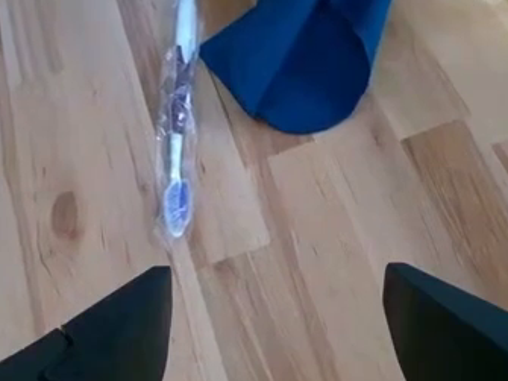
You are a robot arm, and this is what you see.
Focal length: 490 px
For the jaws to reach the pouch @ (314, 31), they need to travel 3.4 centimeters to the right, 4.6 centimeters up and 21.9 centimeters forward.
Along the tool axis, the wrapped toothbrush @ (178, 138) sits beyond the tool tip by 19.1 centimeters.
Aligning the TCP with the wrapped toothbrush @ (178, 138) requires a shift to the left.
